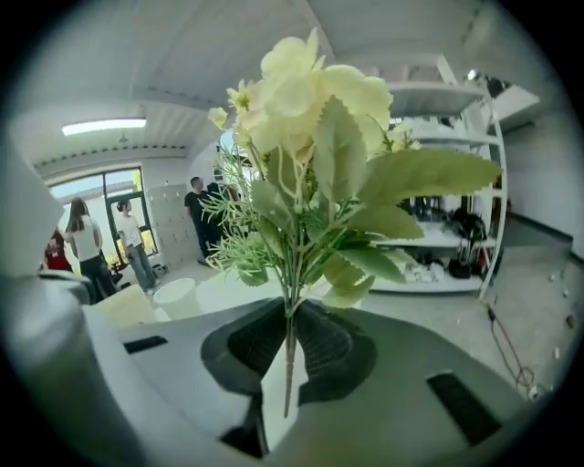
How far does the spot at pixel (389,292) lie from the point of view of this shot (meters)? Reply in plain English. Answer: That's 1.19 meters.
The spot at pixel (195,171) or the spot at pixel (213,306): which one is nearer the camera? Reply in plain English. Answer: The spot at pixel (213,306) sits closer.
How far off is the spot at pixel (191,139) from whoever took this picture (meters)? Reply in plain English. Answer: It's about 2.37 meters away.
